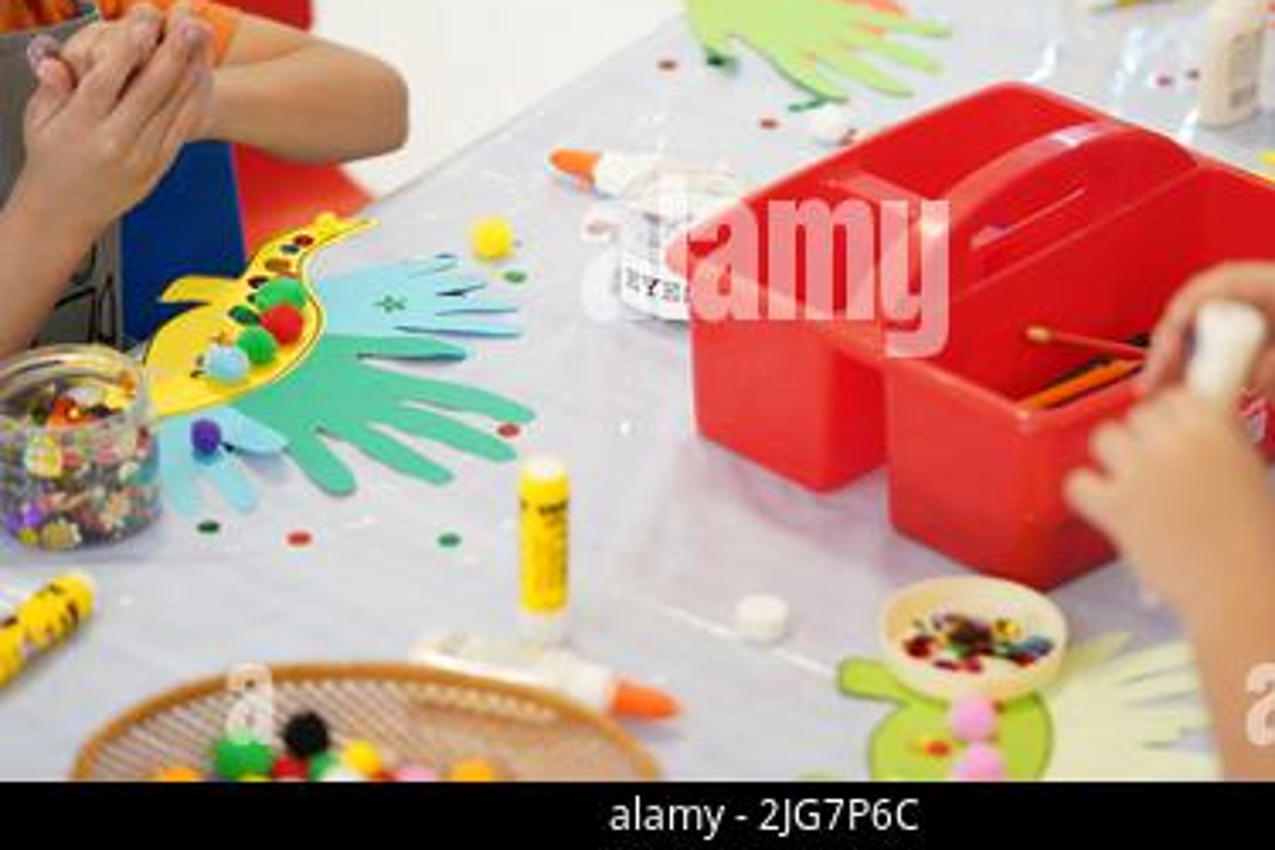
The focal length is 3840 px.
Would you say the paper craft dinosaur @ x=324, y=372 or the wicker basket is farther from the camera? Answer in JSON. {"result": "paper craft dinosaur"}
Determine the physical width of the paper craft dinosaur @ x=324, y=372. Use feet. Answer in JSON. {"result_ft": 0.5}
